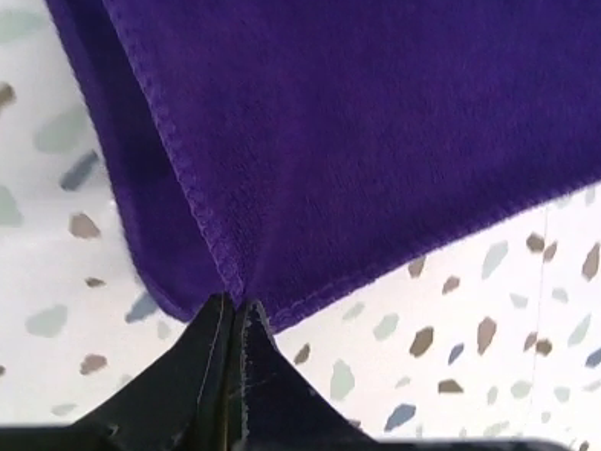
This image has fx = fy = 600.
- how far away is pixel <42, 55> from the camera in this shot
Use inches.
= 7.1
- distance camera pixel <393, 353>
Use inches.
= 11.3
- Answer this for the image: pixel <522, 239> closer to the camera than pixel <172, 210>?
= No.
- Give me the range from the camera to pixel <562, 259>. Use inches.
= 12.3
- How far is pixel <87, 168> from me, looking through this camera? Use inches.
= 7.8
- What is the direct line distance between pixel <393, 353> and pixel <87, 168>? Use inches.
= 6.6
